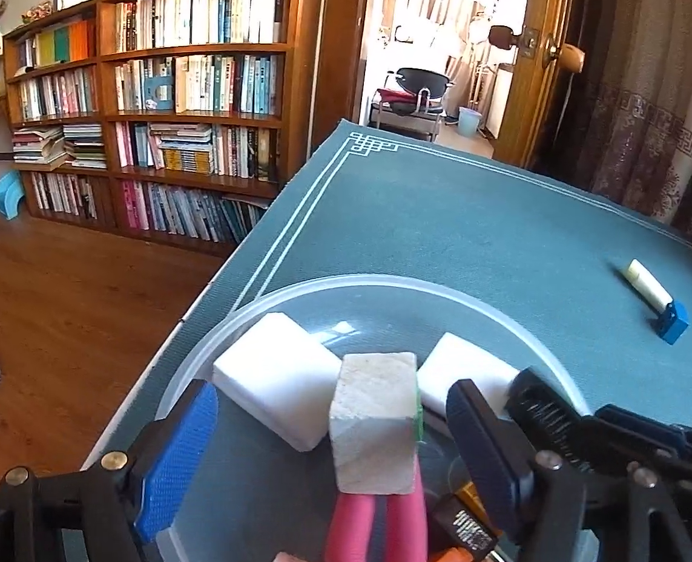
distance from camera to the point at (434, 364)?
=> approximately 7.3 inches
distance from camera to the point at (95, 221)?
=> approximately 57.4 inches
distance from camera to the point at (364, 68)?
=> approximately 47.8 inches
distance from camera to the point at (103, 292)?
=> approximately 45.7 inches
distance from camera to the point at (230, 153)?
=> approximately 47.6 inches
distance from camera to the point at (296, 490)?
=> approximately 6.0 inches
